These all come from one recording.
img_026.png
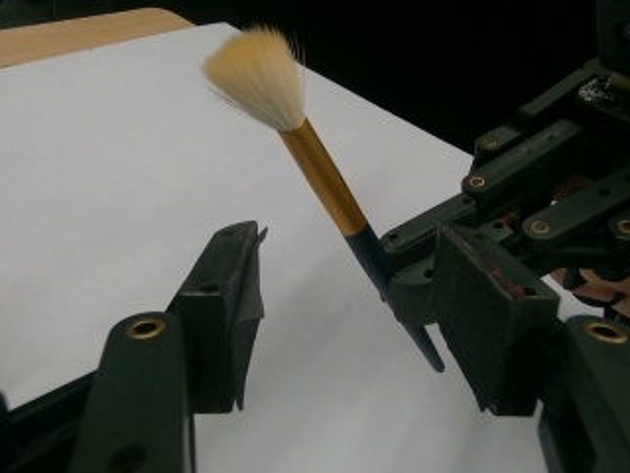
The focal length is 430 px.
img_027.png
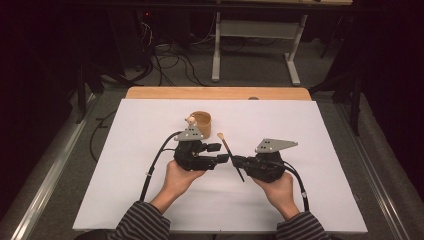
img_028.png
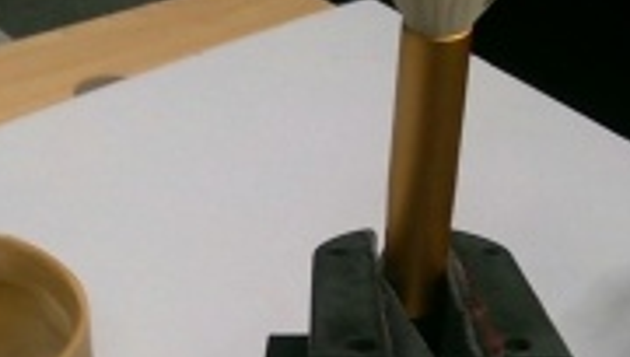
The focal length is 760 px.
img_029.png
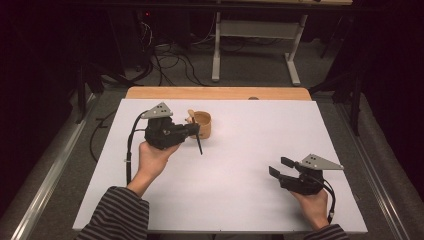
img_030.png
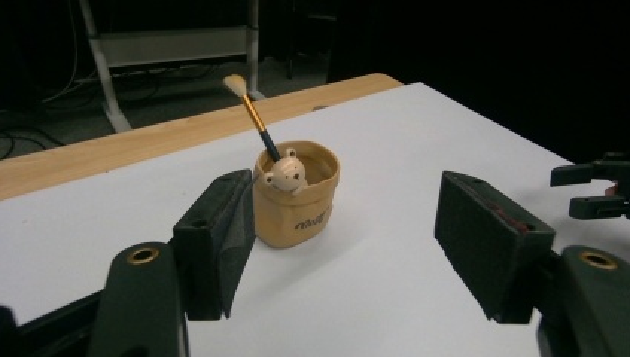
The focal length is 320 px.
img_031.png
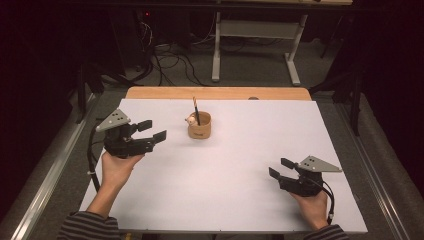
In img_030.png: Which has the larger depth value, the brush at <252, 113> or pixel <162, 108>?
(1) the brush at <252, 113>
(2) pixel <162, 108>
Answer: 2
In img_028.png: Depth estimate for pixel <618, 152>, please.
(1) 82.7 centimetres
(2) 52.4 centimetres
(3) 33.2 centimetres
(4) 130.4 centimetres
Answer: 2
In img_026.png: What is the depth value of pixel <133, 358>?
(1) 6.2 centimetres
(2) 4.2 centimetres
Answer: 1
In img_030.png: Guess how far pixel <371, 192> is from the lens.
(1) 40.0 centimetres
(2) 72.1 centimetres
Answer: 1
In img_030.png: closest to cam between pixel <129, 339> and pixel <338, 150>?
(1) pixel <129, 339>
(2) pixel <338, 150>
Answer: 1
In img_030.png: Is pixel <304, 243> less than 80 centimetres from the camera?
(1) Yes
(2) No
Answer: 1
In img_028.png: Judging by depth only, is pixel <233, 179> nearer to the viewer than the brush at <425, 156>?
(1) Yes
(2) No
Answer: 2
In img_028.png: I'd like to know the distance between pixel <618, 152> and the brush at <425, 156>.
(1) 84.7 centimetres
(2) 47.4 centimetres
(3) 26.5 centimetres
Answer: 2
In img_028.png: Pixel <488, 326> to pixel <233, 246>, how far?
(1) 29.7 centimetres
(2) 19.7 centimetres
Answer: 1
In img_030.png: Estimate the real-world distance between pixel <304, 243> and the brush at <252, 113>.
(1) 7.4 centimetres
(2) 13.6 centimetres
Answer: 2
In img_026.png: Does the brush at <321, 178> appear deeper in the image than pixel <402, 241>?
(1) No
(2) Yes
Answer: 1
